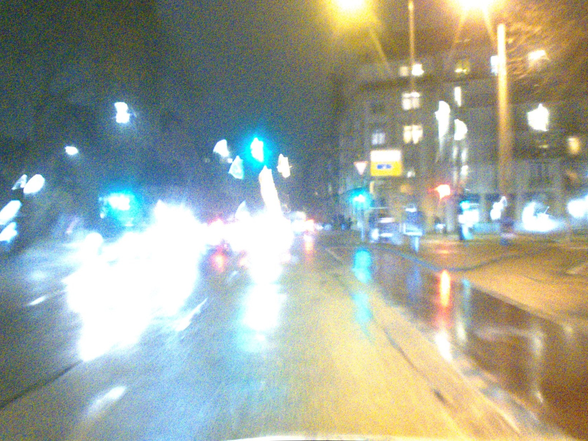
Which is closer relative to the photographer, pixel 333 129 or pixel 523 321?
pixel 523 321

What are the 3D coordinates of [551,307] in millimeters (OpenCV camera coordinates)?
(4268, 1369, 9698)

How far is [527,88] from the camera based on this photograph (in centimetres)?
6176

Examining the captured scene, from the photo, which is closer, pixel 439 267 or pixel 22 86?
pixel 439 267

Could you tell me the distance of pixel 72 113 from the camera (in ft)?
134

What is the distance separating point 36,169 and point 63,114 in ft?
22.8

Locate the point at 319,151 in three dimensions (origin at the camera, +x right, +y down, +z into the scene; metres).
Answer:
(1.55, -3.98, 35.81)

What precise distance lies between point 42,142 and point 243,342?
3127 cm

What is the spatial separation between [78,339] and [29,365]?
1.38 meters

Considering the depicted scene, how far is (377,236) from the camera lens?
31.5 m

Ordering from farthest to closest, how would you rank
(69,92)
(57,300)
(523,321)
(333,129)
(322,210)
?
(322,210)
(69,92)
(333,129)
(57,300)
(523,321)

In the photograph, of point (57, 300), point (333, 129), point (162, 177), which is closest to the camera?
point (57, 300)

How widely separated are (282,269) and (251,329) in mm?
9344

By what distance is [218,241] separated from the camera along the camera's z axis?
27398 millimetres

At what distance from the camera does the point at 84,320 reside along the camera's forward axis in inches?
371

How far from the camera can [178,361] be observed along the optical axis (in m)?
6.36

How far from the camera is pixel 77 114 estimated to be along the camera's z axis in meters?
41.0

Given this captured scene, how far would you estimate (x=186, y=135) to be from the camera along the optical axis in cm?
3795

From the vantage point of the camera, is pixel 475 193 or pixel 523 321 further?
pixel 475 193

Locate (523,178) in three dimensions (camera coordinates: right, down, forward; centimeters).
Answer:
(2411, -417, 6153)

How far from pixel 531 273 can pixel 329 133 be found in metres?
15.8

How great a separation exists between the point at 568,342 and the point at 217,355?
13.6 ft

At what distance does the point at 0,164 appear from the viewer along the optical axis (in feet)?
115
